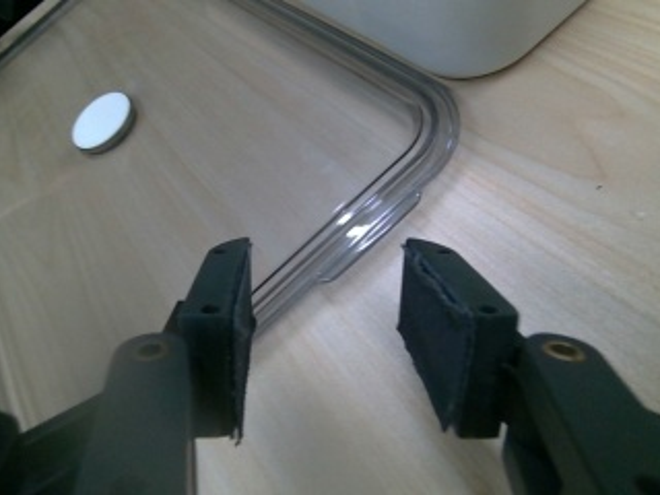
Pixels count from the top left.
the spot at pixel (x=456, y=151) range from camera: 15.4 cm
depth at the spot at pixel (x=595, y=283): 12.5 cm
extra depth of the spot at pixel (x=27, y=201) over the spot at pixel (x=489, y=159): 6.2 cm
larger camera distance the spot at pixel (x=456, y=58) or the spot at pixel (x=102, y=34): the spot at pixel (x=102, y=34)
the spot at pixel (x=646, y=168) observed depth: 13.5 cm
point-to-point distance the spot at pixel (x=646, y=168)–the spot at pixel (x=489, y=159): 4.1 cm
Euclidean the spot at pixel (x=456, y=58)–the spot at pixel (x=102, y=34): 22.3 cm
